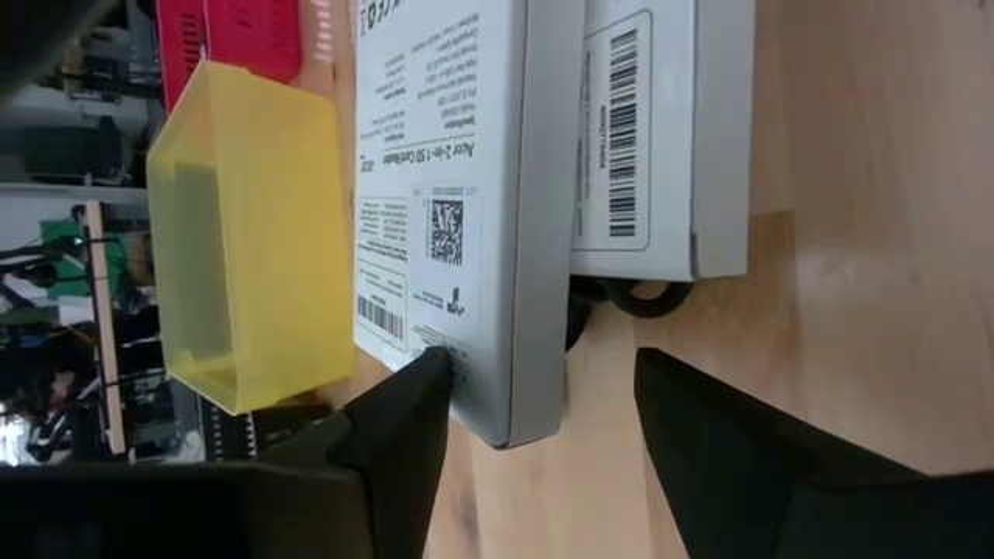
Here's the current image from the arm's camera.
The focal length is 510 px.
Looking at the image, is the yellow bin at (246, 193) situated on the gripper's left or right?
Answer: Left, no doubt.
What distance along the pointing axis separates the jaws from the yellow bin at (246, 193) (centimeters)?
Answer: Something like 16.6 centimeters.
